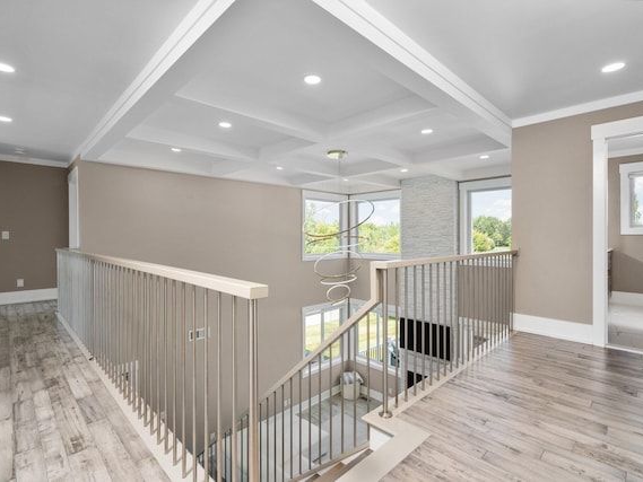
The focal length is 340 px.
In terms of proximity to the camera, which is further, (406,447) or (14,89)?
(14,89)

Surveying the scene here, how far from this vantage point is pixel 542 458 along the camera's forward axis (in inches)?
67.3

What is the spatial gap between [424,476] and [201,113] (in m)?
3.68

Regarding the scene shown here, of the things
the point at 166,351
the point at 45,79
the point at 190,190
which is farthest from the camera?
the point at 190,190

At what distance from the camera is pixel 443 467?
1.66m

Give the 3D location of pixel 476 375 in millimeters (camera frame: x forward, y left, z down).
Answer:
(2682, -1217, 1057)

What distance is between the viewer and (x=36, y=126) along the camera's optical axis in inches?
154

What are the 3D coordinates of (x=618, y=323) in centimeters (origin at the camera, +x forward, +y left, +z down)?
(424, -370, 103)

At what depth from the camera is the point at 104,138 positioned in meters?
3.71

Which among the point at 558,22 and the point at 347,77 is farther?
the point at 347,77

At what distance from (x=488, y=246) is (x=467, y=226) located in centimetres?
53

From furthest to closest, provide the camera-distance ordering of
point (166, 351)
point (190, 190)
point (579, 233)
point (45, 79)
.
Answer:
point (190, 190) > point (579, 233) > point (45, 79) > point (166, 351)

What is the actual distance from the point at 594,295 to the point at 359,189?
221 inches

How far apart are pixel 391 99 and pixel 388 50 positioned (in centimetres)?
128

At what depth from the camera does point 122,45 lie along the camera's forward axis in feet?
7.44

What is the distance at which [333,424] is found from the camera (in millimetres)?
6638

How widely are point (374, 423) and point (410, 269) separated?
6.19 m

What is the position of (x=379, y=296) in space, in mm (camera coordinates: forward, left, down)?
(2068, -349, 335)

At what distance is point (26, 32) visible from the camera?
2.12 m

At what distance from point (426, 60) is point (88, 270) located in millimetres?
3229

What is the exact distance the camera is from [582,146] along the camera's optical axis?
3.43 meters

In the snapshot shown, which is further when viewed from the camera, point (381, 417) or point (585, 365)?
point (585, 365)

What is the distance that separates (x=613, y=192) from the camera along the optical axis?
522 cm
